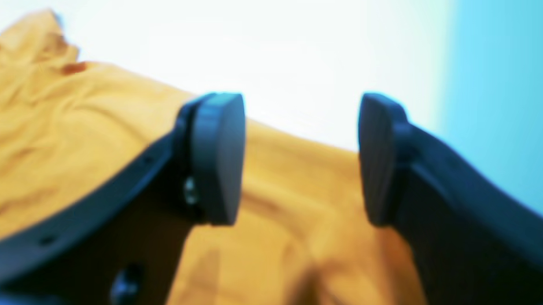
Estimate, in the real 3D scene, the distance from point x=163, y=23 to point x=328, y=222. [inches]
10.5 inches.
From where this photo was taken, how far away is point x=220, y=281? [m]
0.221 meters.
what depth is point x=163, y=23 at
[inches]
13.2 inches.
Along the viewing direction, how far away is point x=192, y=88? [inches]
11.5 inches.
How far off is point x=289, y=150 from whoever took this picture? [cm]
23.6 centimeters.
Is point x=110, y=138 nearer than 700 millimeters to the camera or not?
Yes.
